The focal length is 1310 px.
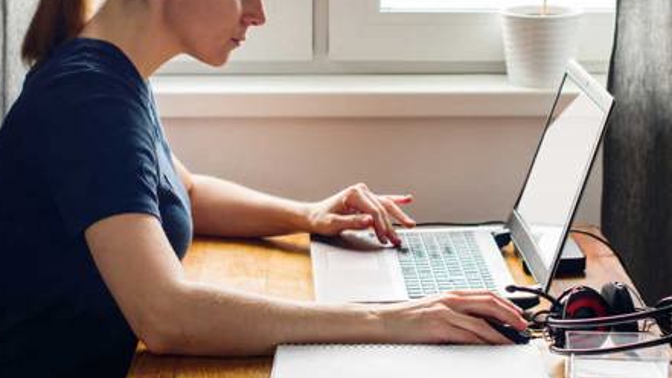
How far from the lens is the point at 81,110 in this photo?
149 cm

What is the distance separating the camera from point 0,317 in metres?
1.60

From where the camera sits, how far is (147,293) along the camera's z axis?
4.59ft

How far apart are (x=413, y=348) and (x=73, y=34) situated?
64cm

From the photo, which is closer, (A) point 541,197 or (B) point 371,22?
(A) point 541,197

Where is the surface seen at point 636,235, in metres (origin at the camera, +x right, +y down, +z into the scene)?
(0.48, 0.07, 2.12)

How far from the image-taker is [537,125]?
229 centimetres

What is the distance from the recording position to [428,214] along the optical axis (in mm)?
2320

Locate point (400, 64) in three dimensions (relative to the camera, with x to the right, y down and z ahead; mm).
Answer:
(119, -231, 2444)

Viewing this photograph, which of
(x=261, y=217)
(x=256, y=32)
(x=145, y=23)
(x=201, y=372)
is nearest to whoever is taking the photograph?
(x=201, y=372)

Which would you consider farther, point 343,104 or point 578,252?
point 343,104

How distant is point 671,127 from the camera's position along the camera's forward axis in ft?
6.54

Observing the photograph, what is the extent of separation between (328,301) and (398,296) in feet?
0.29

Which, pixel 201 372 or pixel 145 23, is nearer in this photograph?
pixel 201 372

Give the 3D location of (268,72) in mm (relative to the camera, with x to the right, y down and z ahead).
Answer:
(-125, -217, 2439)

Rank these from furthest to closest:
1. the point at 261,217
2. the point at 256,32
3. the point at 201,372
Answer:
the point at 256,32, the point at 261,217, the point at 201,372

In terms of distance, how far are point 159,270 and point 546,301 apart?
536mm

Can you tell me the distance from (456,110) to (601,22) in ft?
1.22

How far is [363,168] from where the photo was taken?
2296 mm

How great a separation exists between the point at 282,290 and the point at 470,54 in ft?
2.87

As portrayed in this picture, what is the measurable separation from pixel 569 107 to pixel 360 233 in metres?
0.36

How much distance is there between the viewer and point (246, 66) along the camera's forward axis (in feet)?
7.96

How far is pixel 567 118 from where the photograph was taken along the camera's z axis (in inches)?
73.1
